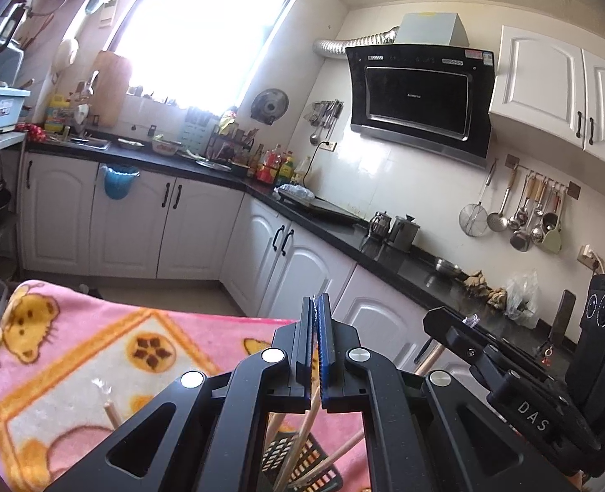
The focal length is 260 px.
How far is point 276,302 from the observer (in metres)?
1.18

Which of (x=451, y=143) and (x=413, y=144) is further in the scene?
(x=413, y=144)

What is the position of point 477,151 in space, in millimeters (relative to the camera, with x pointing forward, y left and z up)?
(947, -817, 444)

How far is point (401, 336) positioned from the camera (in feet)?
2.40

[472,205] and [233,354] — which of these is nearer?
[233,354]

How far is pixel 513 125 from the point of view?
0.70m

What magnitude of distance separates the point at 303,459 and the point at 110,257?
1.31 m

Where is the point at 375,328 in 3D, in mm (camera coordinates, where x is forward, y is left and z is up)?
(800, -240, -275)

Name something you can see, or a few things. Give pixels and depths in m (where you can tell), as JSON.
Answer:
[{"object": "pink cartoon blanket", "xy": [82, 355]}, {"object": "single wooden chopstick", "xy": [301, 438], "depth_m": 0.201}]

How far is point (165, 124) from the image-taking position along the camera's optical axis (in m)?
1.39

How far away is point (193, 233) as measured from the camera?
4.314ft

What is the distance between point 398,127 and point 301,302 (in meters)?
1.06

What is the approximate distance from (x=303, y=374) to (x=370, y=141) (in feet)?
5.43

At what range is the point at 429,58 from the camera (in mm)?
876

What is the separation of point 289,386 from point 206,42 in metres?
2.06

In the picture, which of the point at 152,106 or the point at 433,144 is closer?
the point at 433,144

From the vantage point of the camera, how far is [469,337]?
4.71 inches

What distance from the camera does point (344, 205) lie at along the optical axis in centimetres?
161.7
